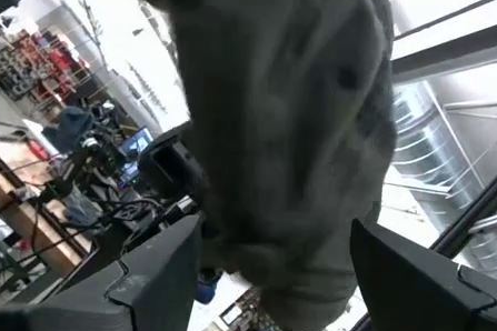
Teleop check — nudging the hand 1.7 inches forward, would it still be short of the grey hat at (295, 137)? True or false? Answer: false
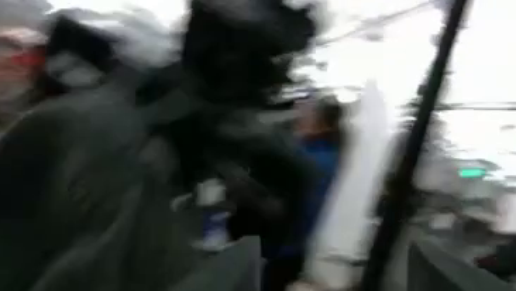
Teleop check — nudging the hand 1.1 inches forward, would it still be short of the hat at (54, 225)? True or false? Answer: true
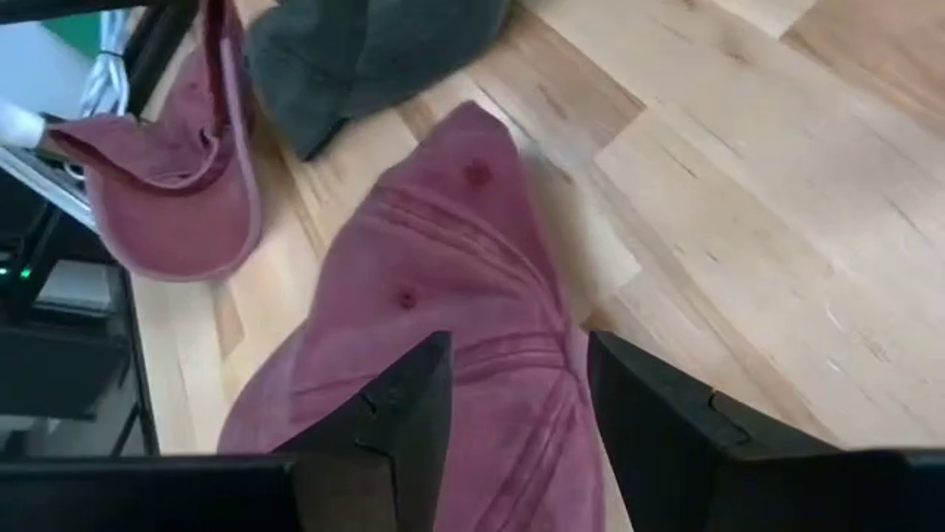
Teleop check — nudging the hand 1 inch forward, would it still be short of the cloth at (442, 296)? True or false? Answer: true
